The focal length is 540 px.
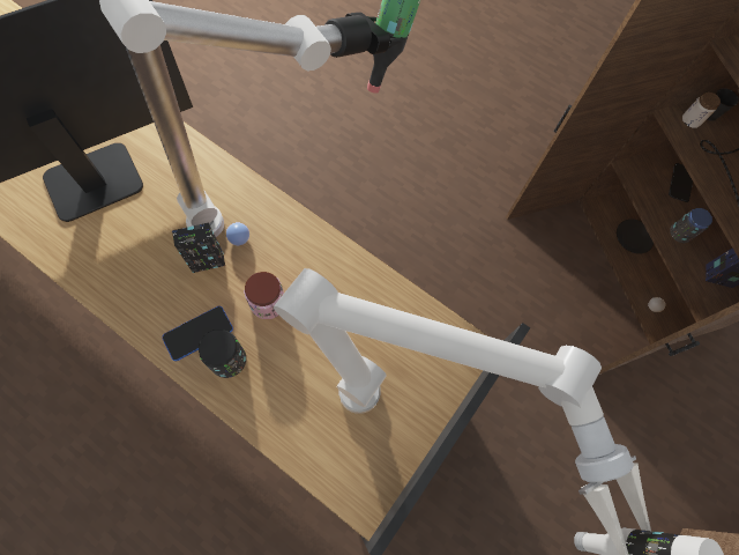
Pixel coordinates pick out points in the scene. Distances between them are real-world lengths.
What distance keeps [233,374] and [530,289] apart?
1274 millimetres

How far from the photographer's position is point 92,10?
1.020 m

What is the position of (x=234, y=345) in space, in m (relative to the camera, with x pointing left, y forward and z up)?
(0.285, 1.144, -0.143)

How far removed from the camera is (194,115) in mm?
2297

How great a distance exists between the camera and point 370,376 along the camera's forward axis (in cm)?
107.7

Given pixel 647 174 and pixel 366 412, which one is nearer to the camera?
pixel 366 412

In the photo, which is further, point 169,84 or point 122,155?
point 122,155

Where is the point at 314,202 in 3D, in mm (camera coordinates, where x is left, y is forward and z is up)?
(220, 2170, 299)

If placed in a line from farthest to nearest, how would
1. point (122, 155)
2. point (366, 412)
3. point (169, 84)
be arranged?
point (122, 155) → point (366, 412) → point (169, 84)

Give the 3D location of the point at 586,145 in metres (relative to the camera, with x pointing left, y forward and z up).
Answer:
(-0.715, 1.785, 0.437)

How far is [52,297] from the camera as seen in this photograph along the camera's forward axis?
77.62 inches

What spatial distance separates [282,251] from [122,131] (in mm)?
477

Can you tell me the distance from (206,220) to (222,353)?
342mm

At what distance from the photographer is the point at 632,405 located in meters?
1.933

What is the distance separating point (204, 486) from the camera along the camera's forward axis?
1.764 metres

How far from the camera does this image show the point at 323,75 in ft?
7.905

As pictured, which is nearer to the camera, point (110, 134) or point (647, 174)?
point (110, 134)

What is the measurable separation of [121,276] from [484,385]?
89.2cm

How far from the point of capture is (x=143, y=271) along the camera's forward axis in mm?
1325

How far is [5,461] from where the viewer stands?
1.761 metres

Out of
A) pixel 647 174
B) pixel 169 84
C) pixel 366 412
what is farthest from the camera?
pixel 647 174

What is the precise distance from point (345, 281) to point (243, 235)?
0.275 metres

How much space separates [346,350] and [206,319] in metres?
0.471
